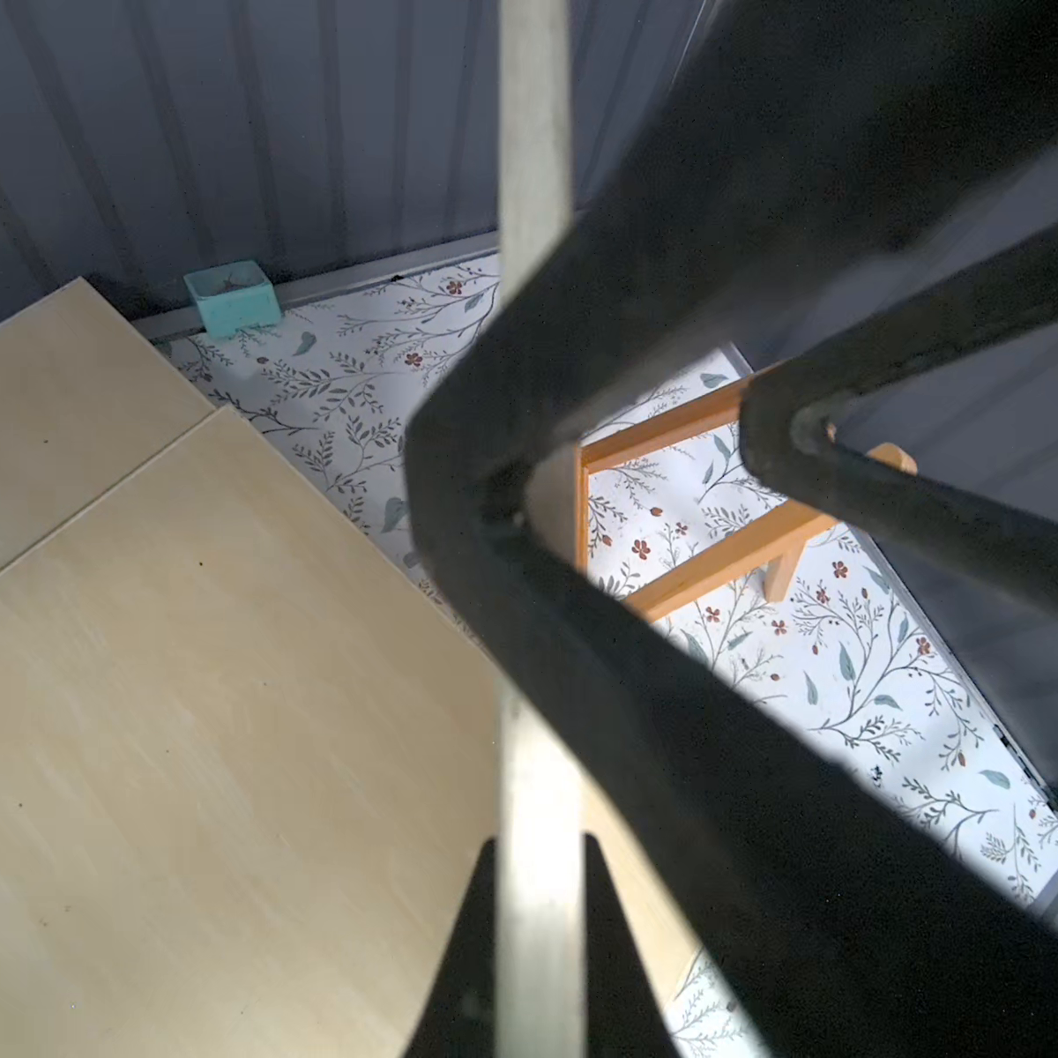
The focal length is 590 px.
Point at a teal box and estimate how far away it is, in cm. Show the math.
Pixel: (232, 292)
Edges: (224, 265), (241, 327)
Span in pixels = √((241 − 224)² + (327 − 265)²) = 64 px
Physical span ≈ 5.3 cm
Distance = focal length × physical span ÷ span in pixels = 590 × 5.3 ÷ 64 = 48.9 cm
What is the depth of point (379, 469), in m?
0.477
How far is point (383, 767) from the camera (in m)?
0.350
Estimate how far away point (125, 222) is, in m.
0.433
